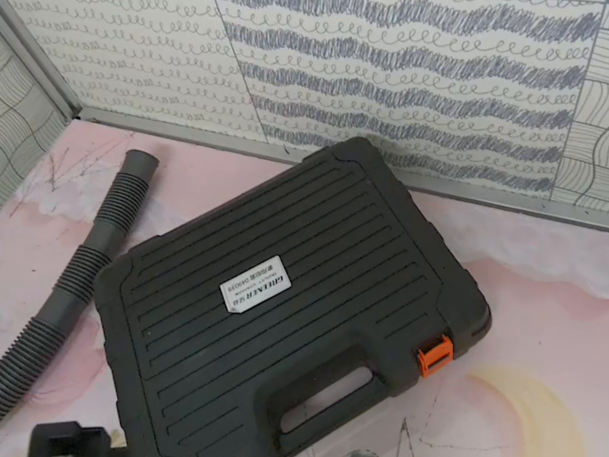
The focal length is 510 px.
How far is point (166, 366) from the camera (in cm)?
50.8
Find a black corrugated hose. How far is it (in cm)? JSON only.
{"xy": [3, 387], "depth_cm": 56.8}
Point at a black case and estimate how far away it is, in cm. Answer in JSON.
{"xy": [210, 371], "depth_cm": 49.9}
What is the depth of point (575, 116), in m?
0.544
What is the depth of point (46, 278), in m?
0.688
